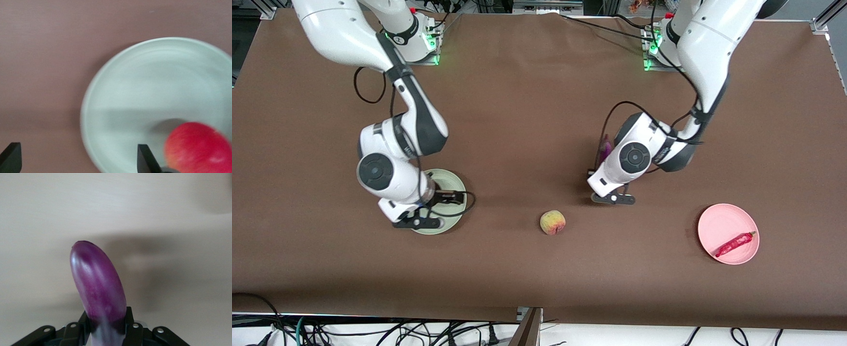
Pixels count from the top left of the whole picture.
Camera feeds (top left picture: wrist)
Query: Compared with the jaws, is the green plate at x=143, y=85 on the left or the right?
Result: right
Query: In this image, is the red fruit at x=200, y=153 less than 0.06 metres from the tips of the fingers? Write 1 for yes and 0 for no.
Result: 0
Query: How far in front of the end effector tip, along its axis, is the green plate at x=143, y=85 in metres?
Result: 0.115 metres
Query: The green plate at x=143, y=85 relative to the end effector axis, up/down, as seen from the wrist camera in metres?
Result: 0.033 metres up
